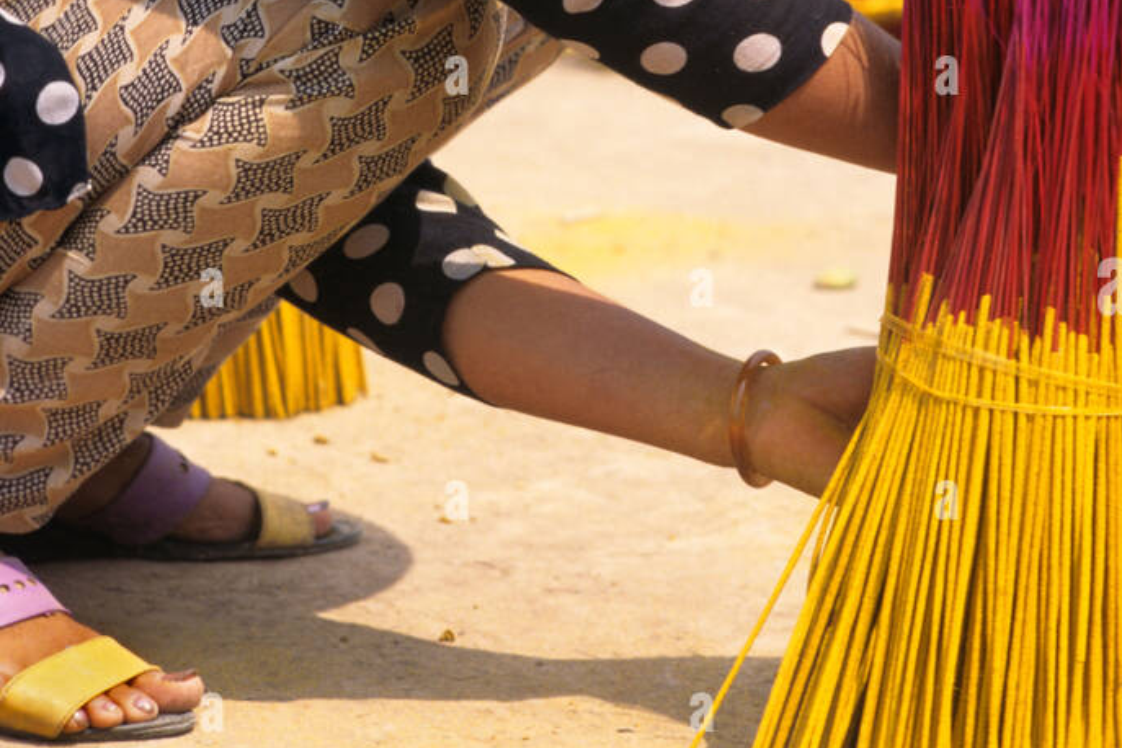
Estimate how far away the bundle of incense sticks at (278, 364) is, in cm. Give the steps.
Edges: (199, 395), (366, 392)
Actual size ≈ 8.2 cm
Size in the image = √((366 − 199)² + (395 − 392)²) = 167 px
Focal length ≈ 7010 px
Depth = focal length × actual size ÷ size in the image = 7010 × 8.2 ÷ 167 = 344.2 cm
